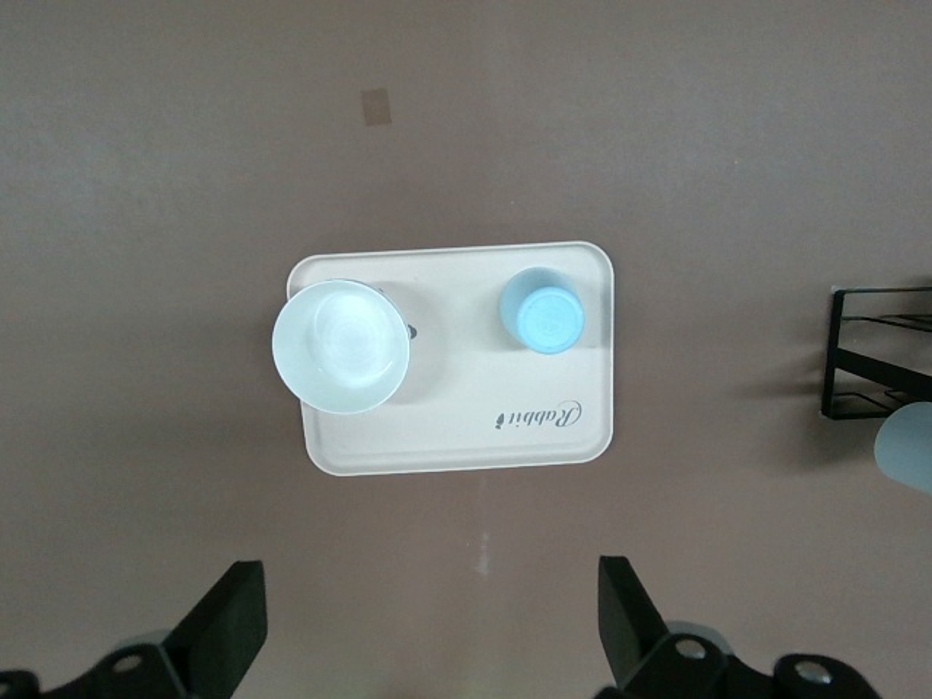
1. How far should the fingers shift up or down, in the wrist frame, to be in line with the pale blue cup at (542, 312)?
up by 71 mm
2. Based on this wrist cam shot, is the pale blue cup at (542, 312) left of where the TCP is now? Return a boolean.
false
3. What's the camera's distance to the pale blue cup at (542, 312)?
~453 mm
